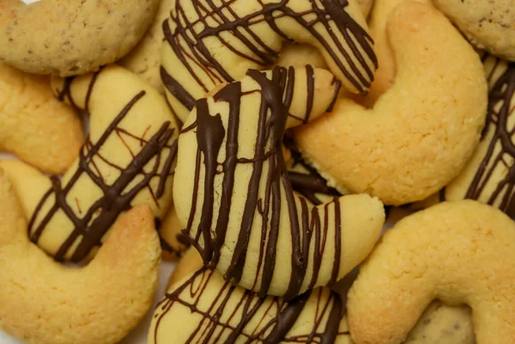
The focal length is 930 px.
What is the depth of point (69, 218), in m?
0.256
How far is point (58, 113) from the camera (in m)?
0.265
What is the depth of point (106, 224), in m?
0.256
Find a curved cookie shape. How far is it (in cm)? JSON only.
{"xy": [261, 188], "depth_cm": 23.2}
